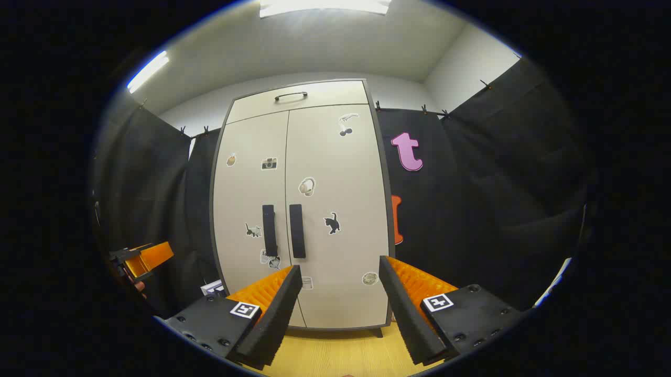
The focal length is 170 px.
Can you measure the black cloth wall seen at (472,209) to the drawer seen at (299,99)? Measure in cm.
I'd say 81.8 centimetres.
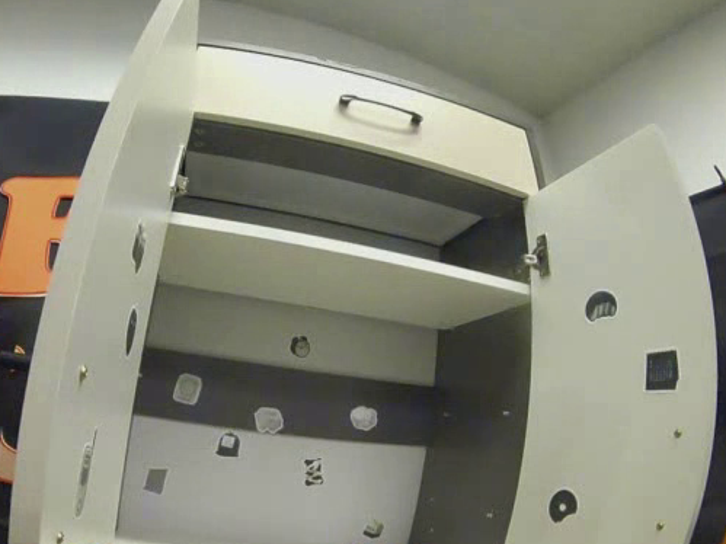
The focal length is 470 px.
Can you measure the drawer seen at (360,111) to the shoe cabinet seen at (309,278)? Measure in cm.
I'd say 26.5 centimetres.
